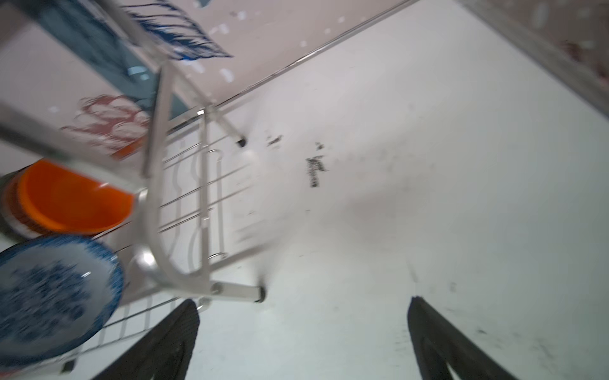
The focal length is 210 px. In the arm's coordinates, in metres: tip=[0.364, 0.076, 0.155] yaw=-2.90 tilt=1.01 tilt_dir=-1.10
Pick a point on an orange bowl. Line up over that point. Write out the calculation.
Orange bowl: pixel (70, 203)
Spot straight below the gripper: (350, 310)
Error right in the picture ≈ -0.350 m
Error up in the picture ≈ 0.123 m
Picture right, in the arm's axes = (cos(yaw), sin(yaw)) = (cos(-2.90), sin(-2.90)) = (-0.971, -0.239)
Picture up, in the arm's axes = (-sin(yaw), cos(yaw)) = (0.239, -0.971)
Move = error right × picture right + error up × picture up = -0.350 × (-0.971, -0.239) + 0.123 × (0.239, -0.971) = (0.369, -0.036) m
New position = tip + move = (0.364, 0.076) + (0.369, -0.036) = (0.733, 0.040) m
Length of the move = √(0.369² + (-0.036)²) = 0.371 m
Lined up before moving (within 0.02 m)? 0.371 ≥ 0.02, so no
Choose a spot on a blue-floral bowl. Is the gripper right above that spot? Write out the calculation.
Blue-floral bowl: pixel (60, 272)
Spot straight below the gripper: (350, 310)
Error right in the picture ≈ -0.337 m
Error up in the picture ≈ 0.042 m
Picture right, in the arm's axes = (cos(yaw), sin(yaw)) = (cos(-2.90), sin(-2.90)) = (-0.971, -0.239)
Picture up, in the arm's axes = (-sin(yaw), cos(yaw)) = (0.239, -0.971)
Move = error right × picture right + error up × picture up = -0.337 × (-0.971, -0.239) + 0.042 × (0.239, -0.971) = (0.337, 0.040) m
New position = tip + move = (0.364, 0.076) + (0.337, 0.040) = (0.701, 0.116) m
Length of the move = √(0.337² + 0.040²) = 0.339 m
Lined up (within 0.02 m)? 0.339 ≥ 0.02, so no
